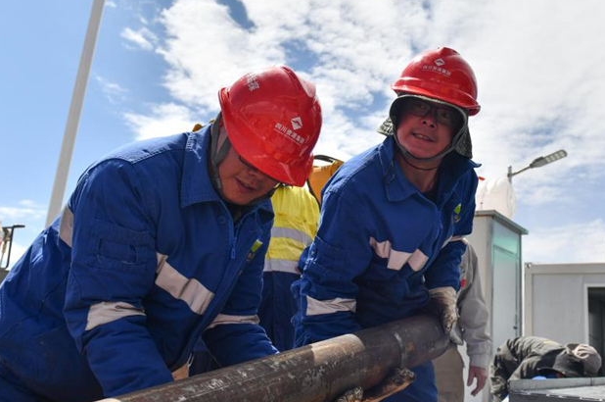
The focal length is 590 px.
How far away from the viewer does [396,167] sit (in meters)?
2.53

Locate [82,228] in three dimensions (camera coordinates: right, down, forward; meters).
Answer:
(-0.59, 0.08, 1.60)

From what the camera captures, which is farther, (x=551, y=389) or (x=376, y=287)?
(x=551, y=389)

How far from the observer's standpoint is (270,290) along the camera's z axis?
3.29m

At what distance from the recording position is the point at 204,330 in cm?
210

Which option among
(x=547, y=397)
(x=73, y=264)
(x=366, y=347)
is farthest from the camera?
(x=547, y=397)

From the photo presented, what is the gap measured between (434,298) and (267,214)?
116cm

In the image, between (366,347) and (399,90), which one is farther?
(399,90)

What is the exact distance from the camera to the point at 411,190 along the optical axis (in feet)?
8.16

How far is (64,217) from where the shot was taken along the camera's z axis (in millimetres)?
1784

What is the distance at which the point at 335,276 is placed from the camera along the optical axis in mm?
2401

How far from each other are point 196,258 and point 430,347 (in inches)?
50.2

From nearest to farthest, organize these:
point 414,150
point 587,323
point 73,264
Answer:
point 73,264
point 414,150
point 587,323

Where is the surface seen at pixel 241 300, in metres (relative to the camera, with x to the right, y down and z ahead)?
(-0.22, 0.36, 2.12)

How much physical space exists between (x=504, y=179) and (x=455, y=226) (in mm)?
6851

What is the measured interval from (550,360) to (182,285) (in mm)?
4478

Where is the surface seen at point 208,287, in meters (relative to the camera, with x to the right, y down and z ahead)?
(-0.29, 0.27, 1.84)

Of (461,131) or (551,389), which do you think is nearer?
(461,131)

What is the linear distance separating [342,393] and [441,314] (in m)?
1.01

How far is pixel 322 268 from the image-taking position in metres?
2.40

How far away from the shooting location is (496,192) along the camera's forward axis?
9184 millimetres

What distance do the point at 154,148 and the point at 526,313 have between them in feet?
26.8

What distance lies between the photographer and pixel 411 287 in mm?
2740
